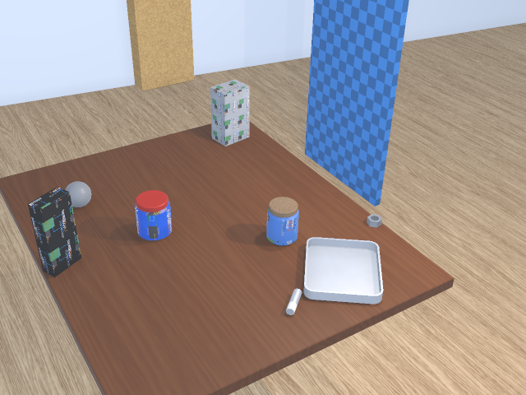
[INFO] farther item, the box at x=55, y=230 vs the ball at x=79, y=193: the ball
[INFO] range to the jar at x=282, y=220: 4.8 feet
[INFO] the spot at pixel x=247, y=134 camera depth: 6.4 feet
[INFO] camera range to the tray at x=343, y=271: 4.7 feet
